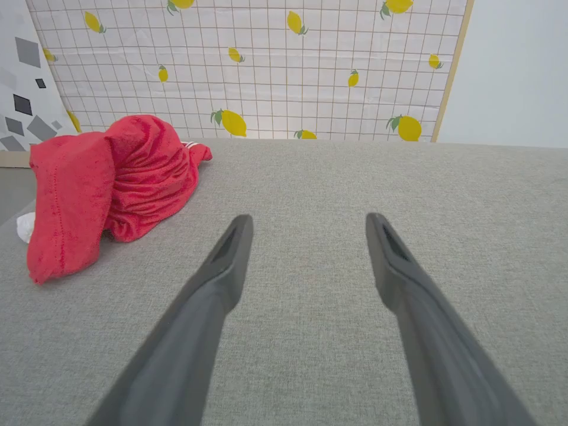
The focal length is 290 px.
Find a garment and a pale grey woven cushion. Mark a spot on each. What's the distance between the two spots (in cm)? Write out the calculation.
Garment: pixel (118, 173), depth ≈ 25.2 cm
Pale grey woven cushion: pixel (536, 228), depth ≈ 27.6 cm
Difference across the image ≈ 39.7 cm
Depth difference = 27.6 − 25.2 = 2.4 cm
Total distance = √(difference across the image² + depth difference²) = √(39.7² + 2.4²) = 39.8 cm
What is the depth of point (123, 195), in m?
0.25
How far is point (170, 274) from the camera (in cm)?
23.4
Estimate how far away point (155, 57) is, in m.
0.86
